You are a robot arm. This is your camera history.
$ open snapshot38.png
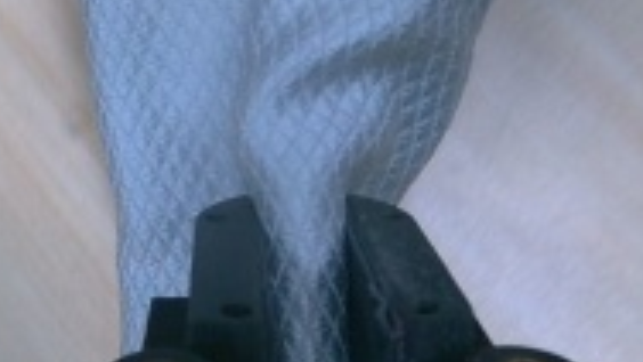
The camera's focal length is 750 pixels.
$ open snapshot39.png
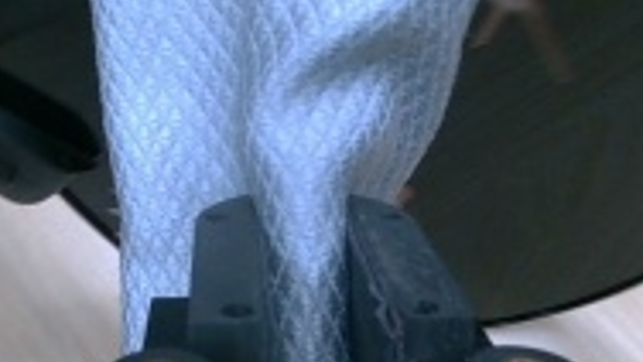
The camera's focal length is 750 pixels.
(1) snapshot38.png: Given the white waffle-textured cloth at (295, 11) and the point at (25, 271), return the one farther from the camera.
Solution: point at (25, 271)
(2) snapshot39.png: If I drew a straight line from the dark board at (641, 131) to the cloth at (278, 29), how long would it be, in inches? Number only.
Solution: 4.5
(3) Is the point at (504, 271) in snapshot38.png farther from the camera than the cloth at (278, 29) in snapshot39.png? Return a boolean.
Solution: true
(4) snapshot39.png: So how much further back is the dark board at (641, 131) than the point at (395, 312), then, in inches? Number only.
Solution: 4.2
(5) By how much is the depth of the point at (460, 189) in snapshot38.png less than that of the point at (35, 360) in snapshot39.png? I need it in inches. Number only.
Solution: 4.7
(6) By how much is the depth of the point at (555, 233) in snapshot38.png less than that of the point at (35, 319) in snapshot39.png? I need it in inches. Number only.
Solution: 5.0
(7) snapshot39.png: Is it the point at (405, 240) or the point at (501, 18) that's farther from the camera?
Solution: point at (501, 18)
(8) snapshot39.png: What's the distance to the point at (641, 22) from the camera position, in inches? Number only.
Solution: 5.9
